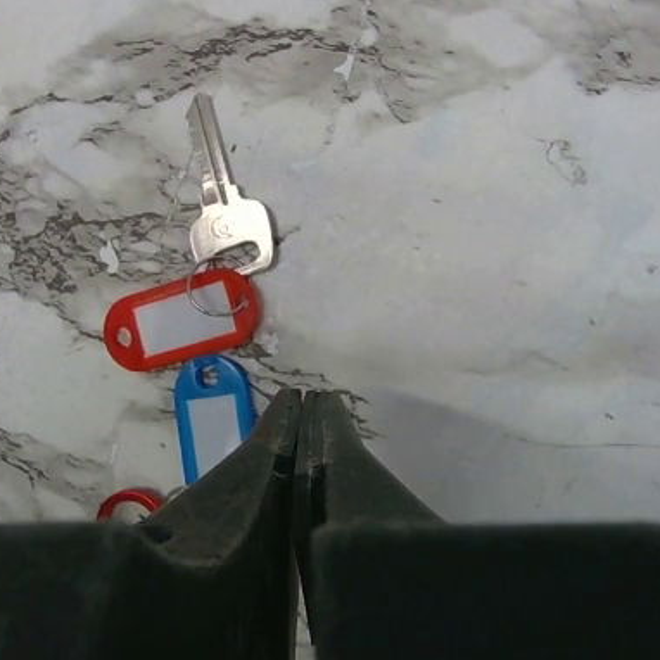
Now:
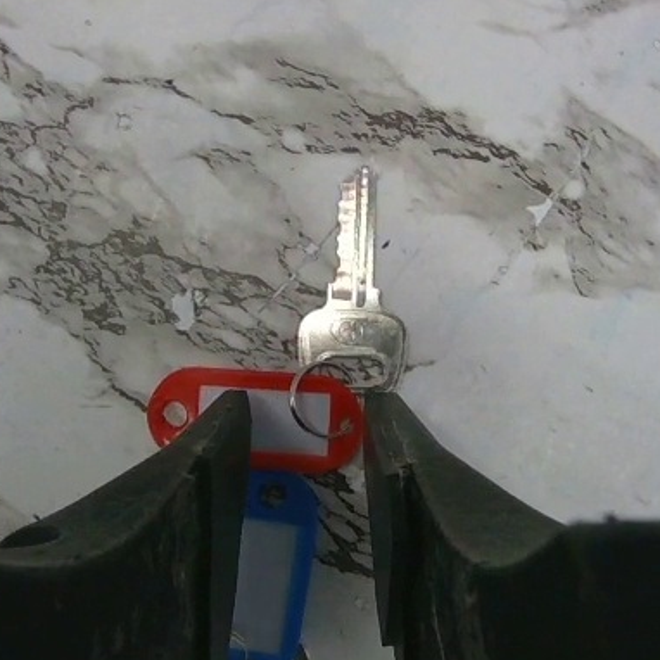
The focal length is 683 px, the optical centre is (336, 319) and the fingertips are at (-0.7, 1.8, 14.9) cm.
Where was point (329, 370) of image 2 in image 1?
[218, 263]
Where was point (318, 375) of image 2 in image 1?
[209, 269]
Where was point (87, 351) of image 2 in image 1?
[57, 312]
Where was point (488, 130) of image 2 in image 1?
[282, 22]
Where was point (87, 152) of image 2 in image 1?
[16, 170]
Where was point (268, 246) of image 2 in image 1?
[151, 185]
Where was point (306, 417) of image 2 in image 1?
[210, 305]
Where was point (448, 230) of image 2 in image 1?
[277, 116]
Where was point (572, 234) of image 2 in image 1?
[378, 75]
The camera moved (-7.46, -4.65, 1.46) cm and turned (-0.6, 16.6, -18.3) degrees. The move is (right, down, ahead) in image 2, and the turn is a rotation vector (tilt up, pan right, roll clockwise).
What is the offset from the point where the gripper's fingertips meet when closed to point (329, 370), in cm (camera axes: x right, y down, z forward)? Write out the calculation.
Same point in image 1: (218, 263)
Lens distortion: small
Corrected for the turn = (218, 263) rotated by (0.6, -16.6, 18.3) degrees = (29, 179)
Parallax in x = 29 - 329 = -300 px
Pixels from centre = 29 - 336 = -307 px
Depth = (focal length * move right - pixels from centre * move ahead) / parallax = (683 * (-7.46) - (-307) * 1.46) / (-300) = (-5095.18 - (-448.22)) / (-300) = -4646.96 / (-300) = 15.5 cm
Right of the camera = (x - centre x) * depth / focal length = (329 - 336) * 15.5 / 683 = -0.2 cm
Down from the camera = (y - centre y) * depth / focal length = (370 - 319) * 15.5 / 683 = 1.2 cm
Offset = (right, down, depth) - fingertips = (-0.2, 1.2, 15.5) - (-0.7, 1.8, 14.9) = (0.5, -0.6, 0.6) cm
Between the fingers? maybe
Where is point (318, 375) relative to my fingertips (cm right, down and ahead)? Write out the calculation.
Same point in image 1: (209, 269)
Lens distortion: small
Corrected for the turn = (209, 269) rotated by (0.6, -16.6, 18.3) degrees = (16, 182)
Parallax in x = 16 - 318 = -302 px
Pixels from centre = 16 - 336 = -320 px
Depth = (focal length * move right - pixels from centre * move ahead) / parallax = (683 * (-7.46) - (-320) * 1.46) / (-302) = (-5095.18 - (-467.2)) / (-302) = -4627.98 / (-302) = 15.3 cm
Right of the camera = (x - centre x) * depth / focal length = (318 - 336) * 15.3 / 683 = -0.4 cm
Down from the camera = (y - centre y) * depth / focal length = (375 - 319) * 15.3 / 683 = 1.3 cm
Offset = (right, down, depth) - fingertips = (-0.4, 1.3, 15.3) - (-0.7, 1.8, 14.9) = (0.3, -0.5, 0.4) cm
Between the fingers? maybe
